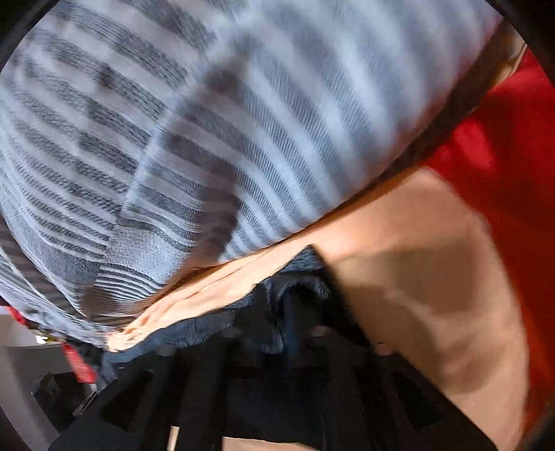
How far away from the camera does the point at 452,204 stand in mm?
86

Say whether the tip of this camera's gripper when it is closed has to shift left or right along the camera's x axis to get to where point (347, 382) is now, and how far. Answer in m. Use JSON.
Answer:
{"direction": "right", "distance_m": 0.022}

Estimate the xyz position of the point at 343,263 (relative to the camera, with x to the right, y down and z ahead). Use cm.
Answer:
(4.1, 1.6, 12.1)

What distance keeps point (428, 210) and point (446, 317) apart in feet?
0.200

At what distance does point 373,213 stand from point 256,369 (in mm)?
99

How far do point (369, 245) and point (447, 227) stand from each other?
0.048 m

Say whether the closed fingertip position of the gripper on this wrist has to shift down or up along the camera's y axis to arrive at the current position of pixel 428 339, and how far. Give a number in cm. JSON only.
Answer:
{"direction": "down", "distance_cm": 2.2}

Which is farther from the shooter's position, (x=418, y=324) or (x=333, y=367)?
(x=418, y=324)

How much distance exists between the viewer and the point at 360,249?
116 mm

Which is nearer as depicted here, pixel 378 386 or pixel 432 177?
pixel 378 386

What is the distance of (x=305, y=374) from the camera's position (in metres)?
0.060

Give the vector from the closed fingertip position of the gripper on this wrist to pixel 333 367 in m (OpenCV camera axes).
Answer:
(0.019, 0.007, -0.070)

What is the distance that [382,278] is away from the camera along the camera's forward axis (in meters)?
0.107

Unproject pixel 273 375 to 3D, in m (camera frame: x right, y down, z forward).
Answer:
(0.000, 0.046, 0.060)

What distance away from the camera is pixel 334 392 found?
4.9cm

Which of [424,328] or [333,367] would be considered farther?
[424,328]

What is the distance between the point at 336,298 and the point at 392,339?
0.043 meters

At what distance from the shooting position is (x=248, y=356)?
69mm

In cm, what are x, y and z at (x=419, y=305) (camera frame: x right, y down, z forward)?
(8.0, 3.8, 9.3)

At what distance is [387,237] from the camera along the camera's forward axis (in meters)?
0.107

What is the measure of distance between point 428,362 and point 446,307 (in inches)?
1.36

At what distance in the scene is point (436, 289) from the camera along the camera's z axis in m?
0.088

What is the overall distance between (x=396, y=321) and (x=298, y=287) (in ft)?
0.200

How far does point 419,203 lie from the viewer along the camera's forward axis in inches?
3.82

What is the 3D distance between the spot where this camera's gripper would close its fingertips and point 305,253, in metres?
0.032
